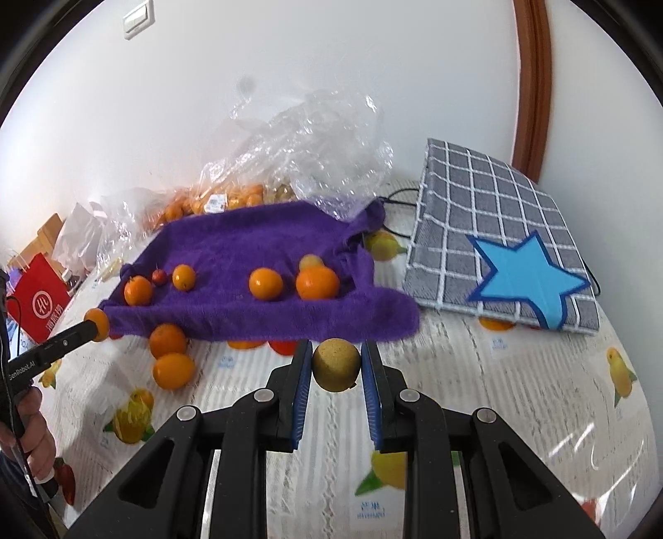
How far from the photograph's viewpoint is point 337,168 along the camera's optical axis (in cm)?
35.0

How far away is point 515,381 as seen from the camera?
163mm

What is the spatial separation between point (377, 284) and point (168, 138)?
55.9cm

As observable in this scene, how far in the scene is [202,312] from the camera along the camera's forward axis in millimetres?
210

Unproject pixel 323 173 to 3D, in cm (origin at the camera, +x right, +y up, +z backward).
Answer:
(-1.9, 16.3, -36.2)

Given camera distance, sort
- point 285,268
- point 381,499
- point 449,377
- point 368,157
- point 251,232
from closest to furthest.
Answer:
point 381,499, point 449,377, point 285,268, point 368,157, point 251,232

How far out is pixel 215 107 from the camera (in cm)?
38.9

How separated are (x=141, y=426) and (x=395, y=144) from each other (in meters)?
0.586

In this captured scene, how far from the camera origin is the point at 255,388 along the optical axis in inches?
7.43

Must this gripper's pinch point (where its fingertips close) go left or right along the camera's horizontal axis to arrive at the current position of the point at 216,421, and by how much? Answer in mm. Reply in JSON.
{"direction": "left", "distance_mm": 40}

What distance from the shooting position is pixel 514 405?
0.148 m

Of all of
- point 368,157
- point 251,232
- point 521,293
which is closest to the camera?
point 521,293

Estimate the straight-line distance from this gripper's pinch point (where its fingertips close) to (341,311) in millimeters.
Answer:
72

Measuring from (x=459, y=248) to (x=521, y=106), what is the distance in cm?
41.9

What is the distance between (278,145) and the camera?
1.358ft

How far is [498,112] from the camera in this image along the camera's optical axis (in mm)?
367

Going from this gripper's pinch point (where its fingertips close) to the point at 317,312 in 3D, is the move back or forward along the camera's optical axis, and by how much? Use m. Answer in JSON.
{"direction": "forward", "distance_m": 0.073}

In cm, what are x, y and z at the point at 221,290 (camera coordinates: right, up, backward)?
(-13.2, -1.0, -27.5)

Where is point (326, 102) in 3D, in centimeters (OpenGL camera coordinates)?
(-1.2, 21.4, -25.1)

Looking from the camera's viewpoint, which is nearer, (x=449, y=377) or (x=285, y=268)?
(x=449, y=377)

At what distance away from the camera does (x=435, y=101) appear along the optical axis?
38.0 cm

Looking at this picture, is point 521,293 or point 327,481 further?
point 521,293

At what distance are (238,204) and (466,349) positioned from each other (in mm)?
410

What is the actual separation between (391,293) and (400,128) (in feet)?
1.285

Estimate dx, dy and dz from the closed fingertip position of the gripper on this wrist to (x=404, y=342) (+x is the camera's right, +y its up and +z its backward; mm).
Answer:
(57, -15, -79)

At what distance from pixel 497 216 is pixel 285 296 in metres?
0.289

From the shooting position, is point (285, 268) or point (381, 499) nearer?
point (381, 499)
